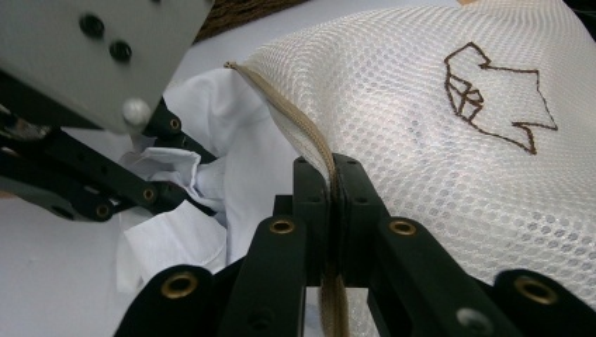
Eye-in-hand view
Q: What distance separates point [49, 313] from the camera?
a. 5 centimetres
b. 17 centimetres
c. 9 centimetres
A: b
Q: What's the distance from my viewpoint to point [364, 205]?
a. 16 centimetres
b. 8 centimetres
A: b
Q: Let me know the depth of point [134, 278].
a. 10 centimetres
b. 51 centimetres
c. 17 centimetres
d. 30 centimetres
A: c
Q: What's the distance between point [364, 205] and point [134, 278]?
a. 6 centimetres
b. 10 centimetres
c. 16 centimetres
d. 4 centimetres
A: c
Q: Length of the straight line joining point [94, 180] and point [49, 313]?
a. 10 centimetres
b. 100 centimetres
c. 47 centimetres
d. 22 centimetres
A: a
